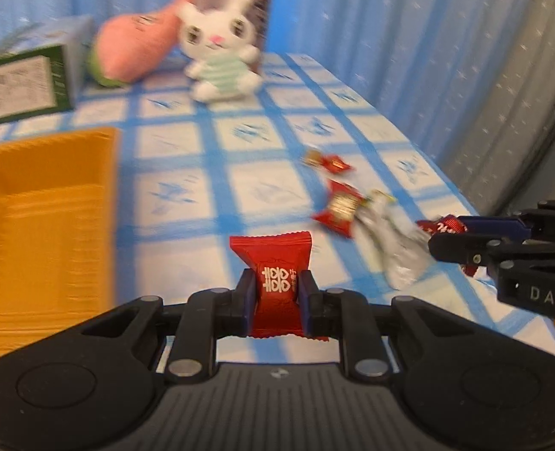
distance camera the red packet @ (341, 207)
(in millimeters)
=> approx. 350 millimeters
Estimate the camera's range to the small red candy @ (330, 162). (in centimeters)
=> approx. 42.3 centimeters
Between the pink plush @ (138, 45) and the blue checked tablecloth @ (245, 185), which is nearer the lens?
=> the blue checked tablecloth
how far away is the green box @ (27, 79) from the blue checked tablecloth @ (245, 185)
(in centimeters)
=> approx. 42.1 centimeters
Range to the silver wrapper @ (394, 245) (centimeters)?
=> approx. 33.3 centimeters
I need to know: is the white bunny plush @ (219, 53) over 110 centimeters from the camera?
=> no
